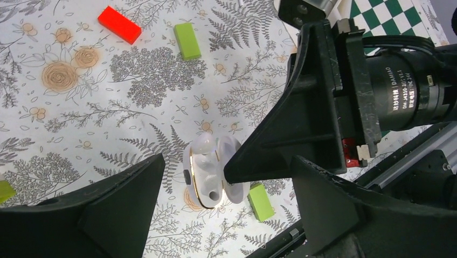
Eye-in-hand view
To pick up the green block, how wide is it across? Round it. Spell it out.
one inch
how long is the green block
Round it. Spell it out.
two inches
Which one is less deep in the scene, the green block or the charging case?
the charging case
